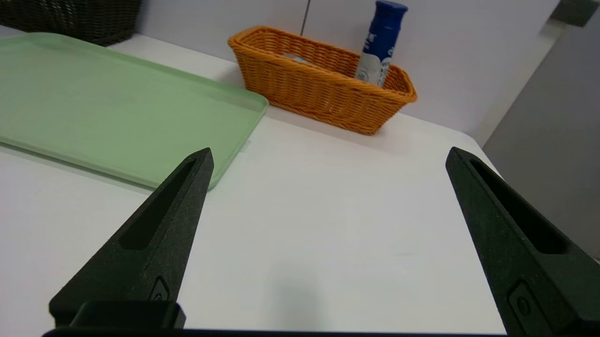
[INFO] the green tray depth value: 0.36 metres.
